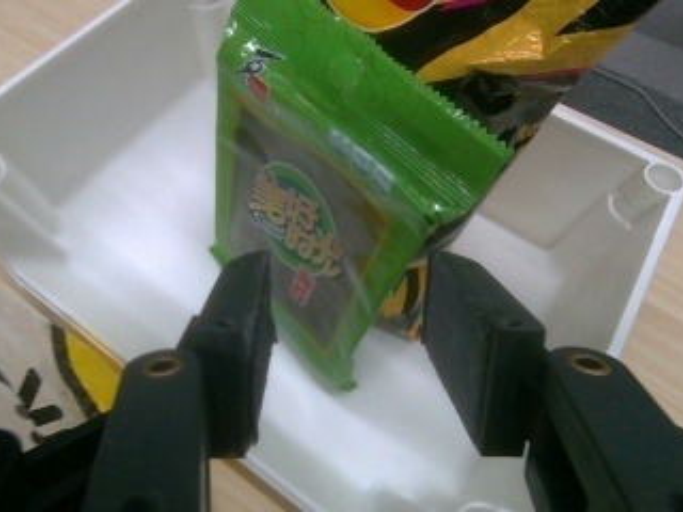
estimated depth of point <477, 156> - 125 mm
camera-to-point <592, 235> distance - 252 mm
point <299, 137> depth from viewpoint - 161 mm
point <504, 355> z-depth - 74 mm
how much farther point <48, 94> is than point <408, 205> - 93 mm
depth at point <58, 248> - 252 mm
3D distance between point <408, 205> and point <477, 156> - 23 mm
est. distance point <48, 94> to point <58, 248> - 83 mm
